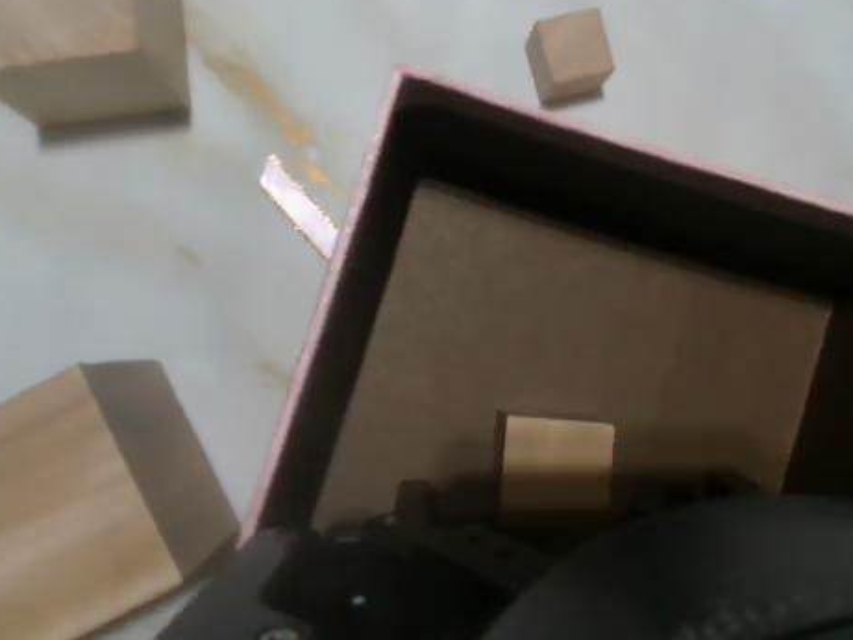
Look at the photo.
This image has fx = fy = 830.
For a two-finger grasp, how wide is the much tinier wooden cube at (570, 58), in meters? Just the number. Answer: 0.024
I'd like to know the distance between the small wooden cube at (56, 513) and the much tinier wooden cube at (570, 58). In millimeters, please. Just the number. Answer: 183
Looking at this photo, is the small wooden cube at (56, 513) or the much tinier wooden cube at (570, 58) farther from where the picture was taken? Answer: much tinier wooden cube
